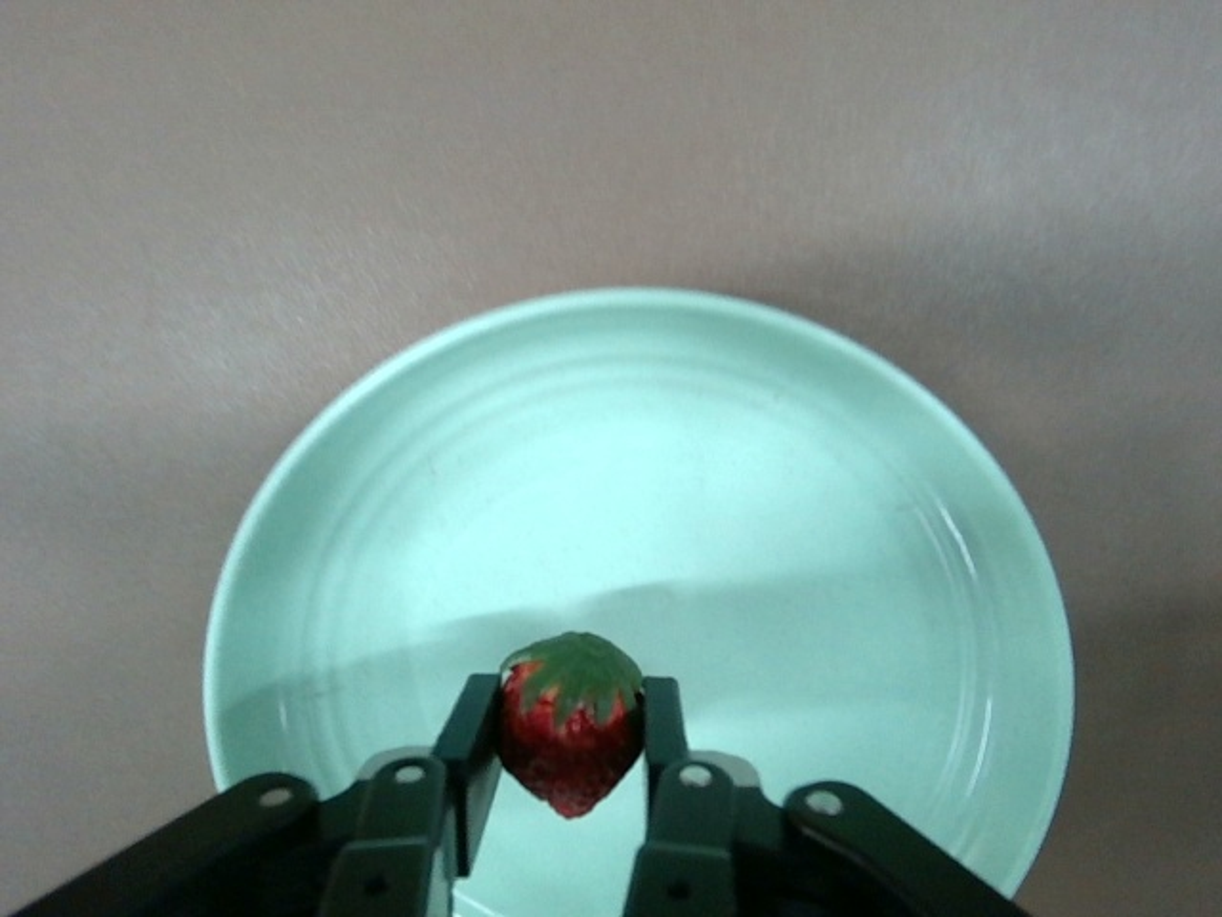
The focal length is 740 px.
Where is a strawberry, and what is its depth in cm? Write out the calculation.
Pixel: (566, 721)
Edge pixels: (570, 633), (570, 816)
Size in pixels = 816 - 633 = 183 px
Actual size ~ 3.6 cm
Distance = focal length * actual size / size in pixels = 740 * 3.6 / 183 = 14.6 cm
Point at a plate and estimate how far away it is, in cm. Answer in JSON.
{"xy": [802, 516], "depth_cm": 17.9}
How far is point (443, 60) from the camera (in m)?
0.167
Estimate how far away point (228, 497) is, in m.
0.187
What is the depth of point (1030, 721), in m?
0.169
